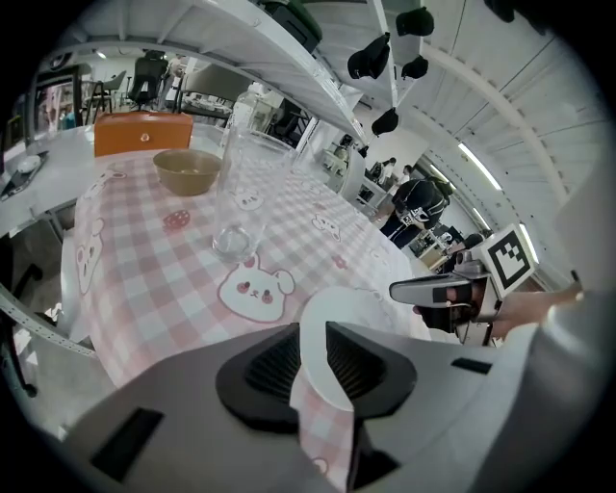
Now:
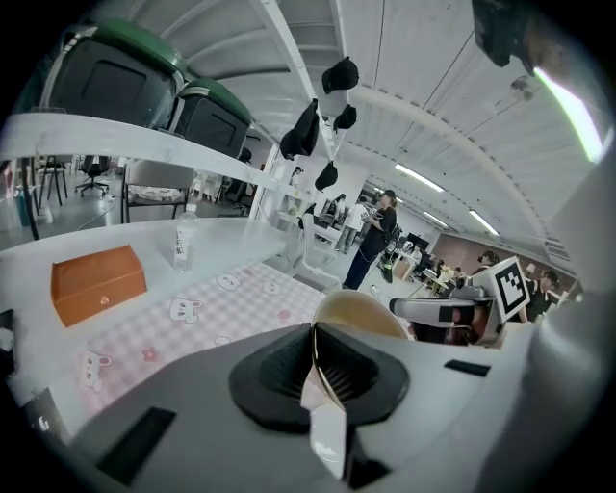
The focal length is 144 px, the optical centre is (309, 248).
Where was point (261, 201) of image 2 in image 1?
[310, 136]
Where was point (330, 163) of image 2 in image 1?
[392, 109]
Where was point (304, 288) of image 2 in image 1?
[342, 202]
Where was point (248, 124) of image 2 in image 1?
[318, 40]
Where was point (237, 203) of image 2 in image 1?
[284, 137]
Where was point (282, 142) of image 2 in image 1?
[350, 59]
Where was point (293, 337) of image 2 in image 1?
on the gripper
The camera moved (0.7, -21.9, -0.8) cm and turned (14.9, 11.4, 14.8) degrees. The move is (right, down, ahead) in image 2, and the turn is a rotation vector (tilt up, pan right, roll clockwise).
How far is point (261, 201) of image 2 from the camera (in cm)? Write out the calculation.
In image 1: (310, 136)
Lens distortion: too large to triangulate
Depth by eye ≈ 153.6 cm
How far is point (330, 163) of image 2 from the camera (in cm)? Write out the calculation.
In image 1: (392, 109)
Lens distortion: too large to triangulate
Depth by eye ≈ 117.5 cm
